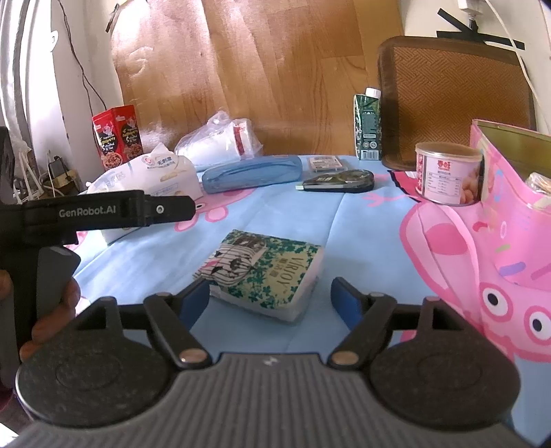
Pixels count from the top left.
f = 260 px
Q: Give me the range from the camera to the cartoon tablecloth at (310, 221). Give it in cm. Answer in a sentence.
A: I'd estimate 24.3 centimeters.
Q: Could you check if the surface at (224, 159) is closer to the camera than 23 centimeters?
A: No
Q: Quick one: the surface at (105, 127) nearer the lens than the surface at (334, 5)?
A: No
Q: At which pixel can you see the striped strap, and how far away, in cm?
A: No striped strap in view, so I can't say.
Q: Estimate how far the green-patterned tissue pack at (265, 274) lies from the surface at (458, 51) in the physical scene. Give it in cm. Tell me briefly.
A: About 50.6 centimeters apart.
